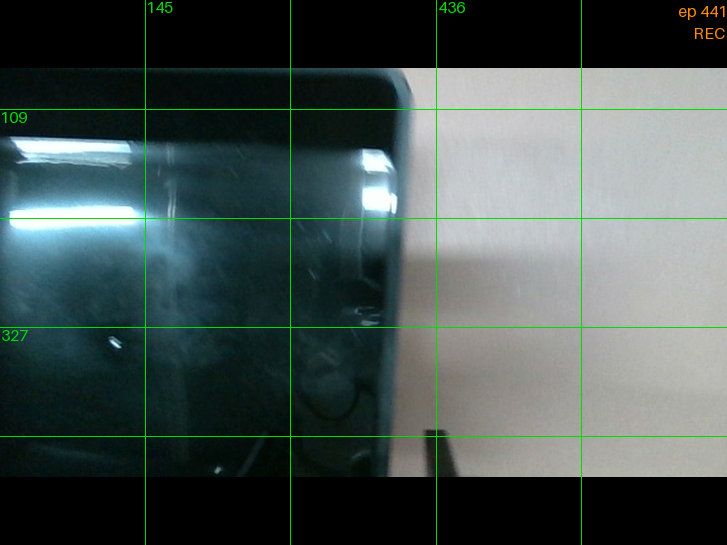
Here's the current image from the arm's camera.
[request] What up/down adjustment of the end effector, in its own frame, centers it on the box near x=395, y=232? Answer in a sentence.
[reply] For the arm to point straight at the box near x=395, y=232, its up/down shift in the gripper's own frame is 0.076 metres up.
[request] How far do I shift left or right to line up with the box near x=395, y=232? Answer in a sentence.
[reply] Compared with the fingertips, the box near x=395, y=232 sits off to the side by 0.014 metres right.
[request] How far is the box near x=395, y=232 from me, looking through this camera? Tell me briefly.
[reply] The depth at the box near x=395, y=232 is 0.159 metres.
